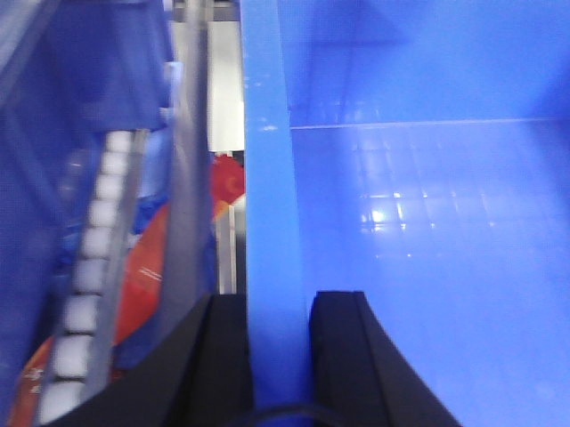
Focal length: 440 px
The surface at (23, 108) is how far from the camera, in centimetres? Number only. 36.1
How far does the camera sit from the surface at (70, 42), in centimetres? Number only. 42.0
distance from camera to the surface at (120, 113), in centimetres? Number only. 52.4
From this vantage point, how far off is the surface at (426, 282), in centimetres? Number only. 27.0
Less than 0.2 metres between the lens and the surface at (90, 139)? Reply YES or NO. NO
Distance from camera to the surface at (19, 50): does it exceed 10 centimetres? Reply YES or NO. YES
